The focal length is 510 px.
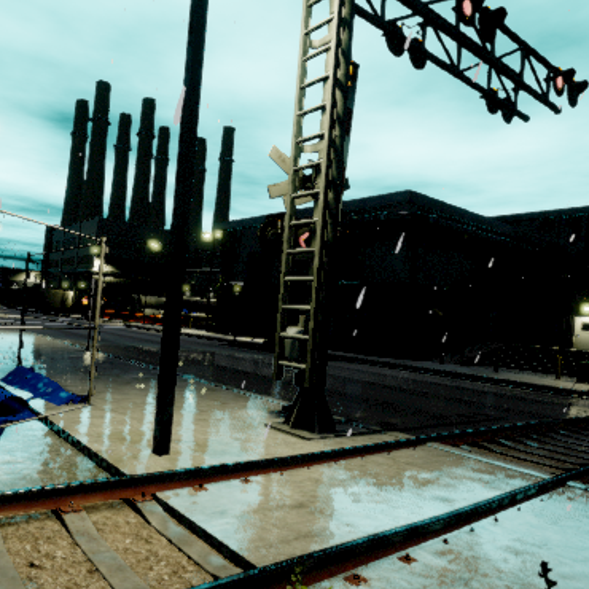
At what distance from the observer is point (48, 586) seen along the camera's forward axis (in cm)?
325

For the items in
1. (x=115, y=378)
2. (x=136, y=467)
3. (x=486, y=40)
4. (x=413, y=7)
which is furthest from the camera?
(x=115, y=378)

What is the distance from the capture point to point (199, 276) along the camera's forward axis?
69.5 meters

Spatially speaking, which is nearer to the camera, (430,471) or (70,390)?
(430,471)

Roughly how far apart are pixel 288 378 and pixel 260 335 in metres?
14.8

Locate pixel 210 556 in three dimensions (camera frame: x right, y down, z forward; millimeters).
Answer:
(-683, 2097, 3980)

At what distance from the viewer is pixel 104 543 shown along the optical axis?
394 cm

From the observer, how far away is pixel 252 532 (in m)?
4.35

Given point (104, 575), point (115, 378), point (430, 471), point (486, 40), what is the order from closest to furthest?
1. point (104, 575)
2. point (430, 471)
3. point (486, 40)
4. point (115, 378)

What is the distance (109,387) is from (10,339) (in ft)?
42.7

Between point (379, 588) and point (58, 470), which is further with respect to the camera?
point (58, 470)

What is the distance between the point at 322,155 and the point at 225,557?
656 centimetres

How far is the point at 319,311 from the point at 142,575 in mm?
5142

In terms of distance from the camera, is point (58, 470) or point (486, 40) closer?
point (58, 470)

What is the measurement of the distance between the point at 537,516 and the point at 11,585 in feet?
16.7

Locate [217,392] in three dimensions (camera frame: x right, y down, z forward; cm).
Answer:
(-190, 235, 1200)

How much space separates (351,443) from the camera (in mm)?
8135

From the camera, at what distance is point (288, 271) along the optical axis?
878 cm

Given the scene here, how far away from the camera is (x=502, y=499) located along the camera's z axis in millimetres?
5682

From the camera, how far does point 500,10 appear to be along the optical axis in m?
10.6

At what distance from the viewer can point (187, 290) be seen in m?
71.5

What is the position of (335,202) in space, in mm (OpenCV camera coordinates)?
(630, -1521, 8677)

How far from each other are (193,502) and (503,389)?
1983cm
